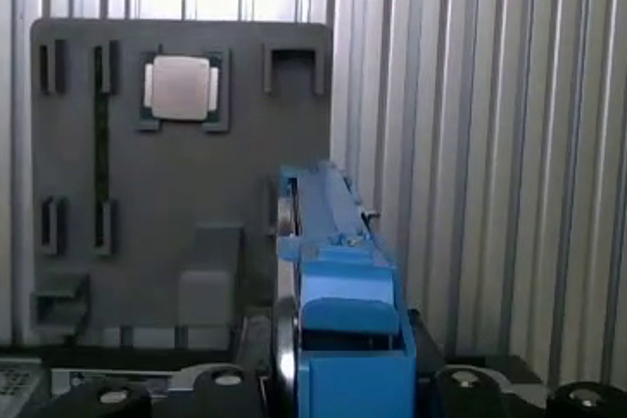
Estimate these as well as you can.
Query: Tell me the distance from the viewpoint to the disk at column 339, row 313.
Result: 13 centimeters
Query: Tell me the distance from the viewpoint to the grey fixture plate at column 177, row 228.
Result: 48 centimeters
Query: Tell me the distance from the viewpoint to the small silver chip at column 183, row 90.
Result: 46 centimeters
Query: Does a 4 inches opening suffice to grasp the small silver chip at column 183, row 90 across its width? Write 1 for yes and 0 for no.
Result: 1
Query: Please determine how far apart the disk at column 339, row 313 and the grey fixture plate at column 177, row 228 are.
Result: 36 centimeters
